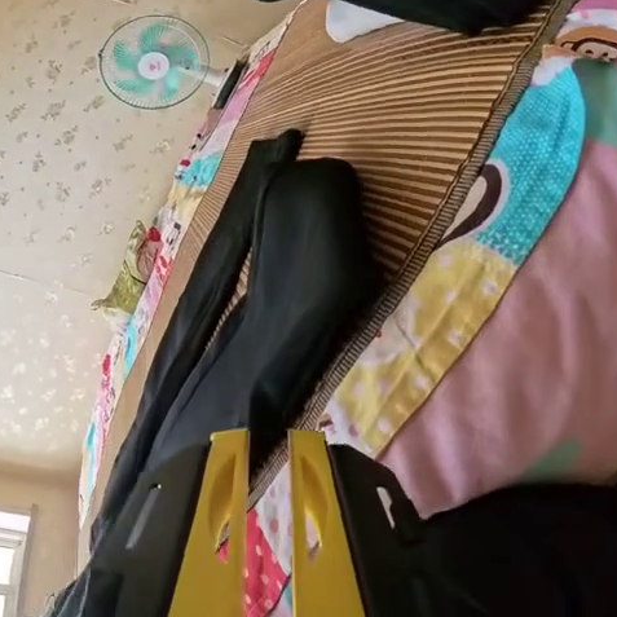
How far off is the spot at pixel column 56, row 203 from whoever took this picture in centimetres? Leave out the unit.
170
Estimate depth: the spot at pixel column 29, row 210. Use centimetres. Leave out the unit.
164
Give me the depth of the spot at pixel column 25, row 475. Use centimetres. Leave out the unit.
204
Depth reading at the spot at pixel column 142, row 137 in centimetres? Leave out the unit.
179
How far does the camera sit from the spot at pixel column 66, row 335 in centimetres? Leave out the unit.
192
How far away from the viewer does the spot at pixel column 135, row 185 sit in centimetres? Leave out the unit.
185
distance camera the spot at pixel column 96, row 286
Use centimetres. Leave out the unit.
192
